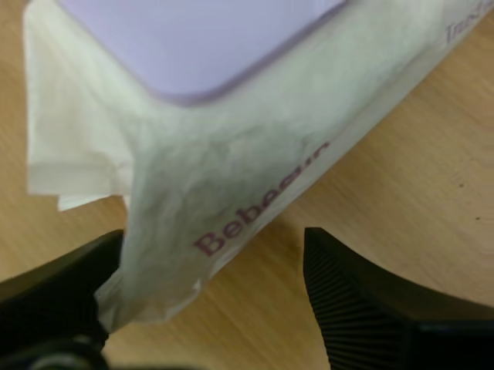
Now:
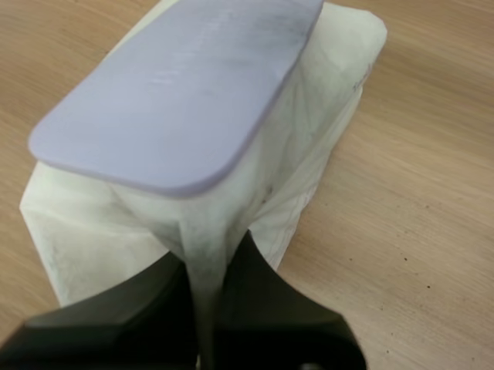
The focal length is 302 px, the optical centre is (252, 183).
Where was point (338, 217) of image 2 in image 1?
[419, 116]
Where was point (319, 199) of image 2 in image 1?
[404, 92]
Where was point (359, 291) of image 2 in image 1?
[417, 191]
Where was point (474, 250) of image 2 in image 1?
out of view
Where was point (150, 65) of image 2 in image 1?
out of view
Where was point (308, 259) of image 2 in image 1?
[372, 147]
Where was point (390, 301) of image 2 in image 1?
[448, 209]
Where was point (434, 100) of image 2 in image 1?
out of view
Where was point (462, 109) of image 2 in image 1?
out of view
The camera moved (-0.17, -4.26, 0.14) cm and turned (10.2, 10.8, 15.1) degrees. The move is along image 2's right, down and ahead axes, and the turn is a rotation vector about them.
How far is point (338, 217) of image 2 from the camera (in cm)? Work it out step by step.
In image 1: (419, 116)
Lens distortion: small
Without the rotation = (419, 116) rotated by (-10.2, -10.8, -15.1) degrees = (334, 144)
Shift in y = 144 − 217 = -73 px
Pixels from centre = 144 − 183 = -39 px
Depth = (focal length × move down − pixels from centre × move ahead) / shift = (302 × (-4.26) − (-39) × 0.14) / (-73) = (-1286.52 − (-5.46)) / (-73) = -1281.06 / (-73) = 17.5 cm
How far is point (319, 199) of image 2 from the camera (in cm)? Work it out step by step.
In image 1: (404, 92)
Lens distortion: small
Without the rotation = (404, 92) rotated by (-10.2, -10.8, -15.1) degrees = (315, 126)
Shift in y = 126 − 199 = -73 px
Pixels from centre = 126 − 183 = -57 px
Depth = (focal length × move down − pixels from centre × move ahead) / shift = (302 × (-4.26) − (-57) × 0.14) / (-73) = (-1286.52 − (-7.98)) / (-73) = -1278.54 / (-73) = 17.5 cm
